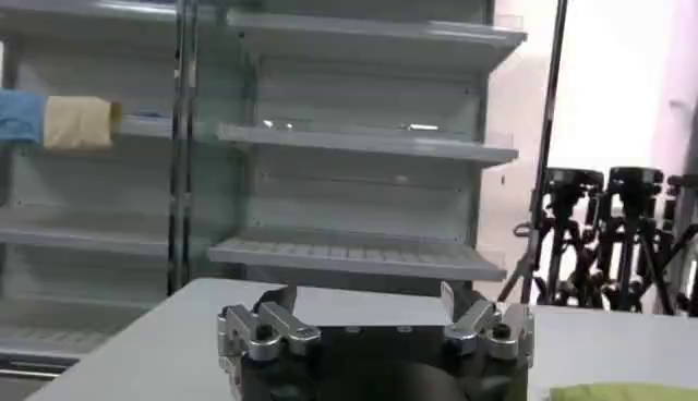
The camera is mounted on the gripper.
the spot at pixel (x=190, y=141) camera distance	94 cm.
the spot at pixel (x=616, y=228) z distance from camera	122 cm.
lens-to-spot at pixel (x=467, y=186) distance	142 cm.
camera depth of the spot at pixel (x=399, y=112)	143 cm.
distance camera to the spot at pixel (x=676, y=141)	164 cm.
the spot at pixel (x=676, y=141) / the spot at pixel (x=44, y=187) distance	274 cm.
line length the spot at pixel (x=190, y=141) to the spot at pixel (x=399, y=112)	81 cm.
